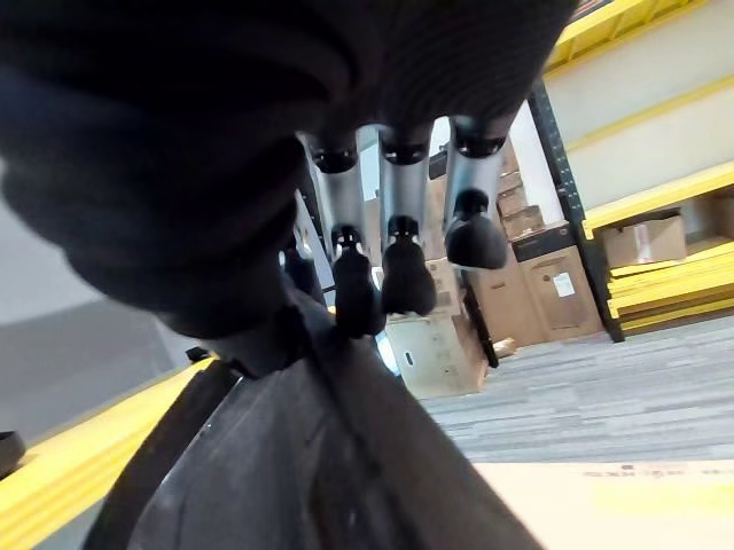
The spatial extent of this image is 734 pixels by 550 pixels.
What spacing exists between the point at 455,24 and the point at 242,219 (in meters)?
0.049

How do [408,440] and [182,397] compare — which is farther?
[182,397]

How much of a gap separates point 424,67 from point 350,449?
0.074 meters

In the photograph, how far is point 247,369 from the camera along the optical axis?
0.094 m

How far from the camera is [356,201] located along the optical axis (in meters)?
0.124

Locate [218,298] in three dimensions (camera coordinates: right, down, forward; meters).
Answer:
(-0.027, 0.001, 0.074)

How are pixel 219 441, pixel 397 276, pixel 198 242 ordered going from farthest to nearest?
pixel 397 276, pixel 219 441, pixel 198 242

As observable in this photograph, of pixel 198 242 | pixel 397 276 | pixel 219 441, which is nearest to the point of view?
pixel 198 242

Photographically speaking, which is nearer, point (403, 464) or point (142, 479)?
point (403, 464)

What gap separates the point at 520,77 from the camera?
0.074 metres

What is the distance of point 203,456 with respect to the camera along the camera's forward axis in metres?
0.085

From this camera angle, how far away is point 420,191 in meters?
0.124

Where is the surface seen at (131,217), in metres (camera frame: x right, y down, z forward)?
(-0.035, -0.012, 0.059)

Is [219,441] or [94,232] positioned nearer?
[94,232]

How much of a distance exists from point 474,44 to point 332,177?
0.207ft

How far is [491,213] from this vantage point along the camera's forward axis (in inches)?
5.53

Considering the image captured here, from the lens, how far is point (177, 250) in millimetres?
64

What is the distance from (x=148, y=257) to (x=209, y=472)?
5.0 centimetres

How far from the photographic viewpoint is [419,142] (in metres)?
0.105

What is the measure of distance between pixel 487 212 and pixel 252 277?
10.0cm

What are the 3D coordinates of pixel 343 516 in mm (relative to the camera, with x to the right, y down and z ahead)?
(-1, 40, 65)

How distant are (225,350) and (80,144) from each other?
1.98 inches

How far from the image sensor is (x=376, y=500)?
65 millimetres
